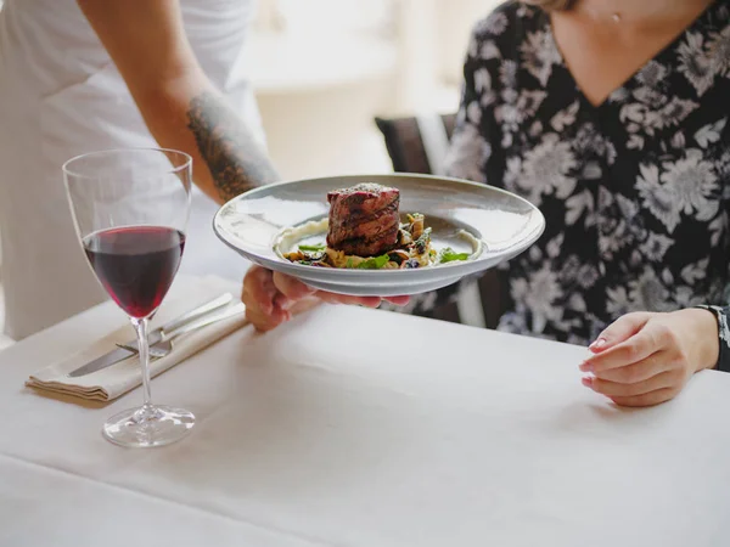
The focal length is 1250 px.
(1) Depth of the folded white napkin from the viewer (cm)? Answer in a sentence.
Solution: It's roughly 98.3 centimetres from the lens.
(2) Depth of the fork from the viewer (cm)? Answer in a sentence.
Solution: It's roughly 103.5 centimetres from the lens.
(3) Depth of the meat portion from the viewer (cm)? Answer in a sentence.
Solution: It's roughly 96.9 centimetres from the lens.
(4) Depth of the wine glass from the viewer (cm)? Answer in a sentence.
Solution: It's roughly 86.2 centimetres from the lens.
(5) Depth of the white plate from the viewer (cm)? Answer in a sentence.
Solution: It's roughly 109.7 centimetres from the lens.
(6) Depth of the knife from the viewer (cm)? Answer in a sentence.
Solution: It's roughly 102.3 centimetres from the lens.
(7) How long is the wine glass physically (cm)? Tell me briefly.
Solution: around 20.6 centimetres
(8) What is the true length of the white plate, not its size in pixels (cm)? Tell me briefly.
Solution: Around 27.5 centimetres long.
